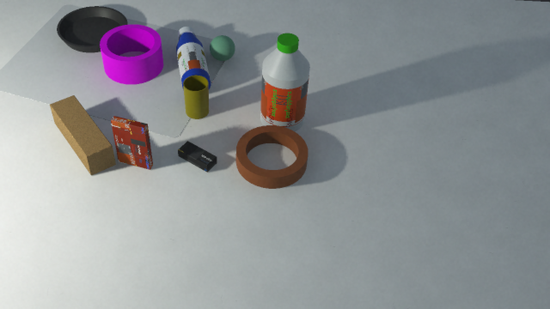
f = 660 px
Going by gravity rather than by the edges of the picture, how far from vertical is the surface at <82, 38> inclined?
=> 90°
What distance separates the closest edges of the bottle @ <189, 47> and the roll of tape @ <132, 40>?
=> 1 in
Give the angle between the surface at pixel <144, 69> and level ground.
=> 90°
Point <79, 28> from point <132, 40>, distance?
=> 5 in
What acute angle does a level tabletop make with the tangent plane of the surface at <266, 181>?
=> 89°
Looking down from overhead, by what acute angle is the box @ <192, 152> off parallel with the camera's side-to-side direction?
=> 34°
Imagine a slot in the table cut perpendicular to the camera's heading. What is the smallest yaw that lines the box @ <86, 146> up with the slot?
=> 54°
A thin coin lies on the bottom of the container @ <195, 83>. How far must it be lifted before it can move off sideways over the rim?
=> 2 in
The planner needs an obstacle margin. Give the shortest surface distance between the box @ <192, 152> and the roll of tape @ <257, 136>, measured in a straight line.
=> 1 in
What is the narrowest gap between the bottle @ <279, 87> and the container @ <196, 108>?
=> 3 in
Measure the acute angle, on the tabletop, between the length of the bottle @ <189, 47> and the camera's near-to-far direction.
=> 15°
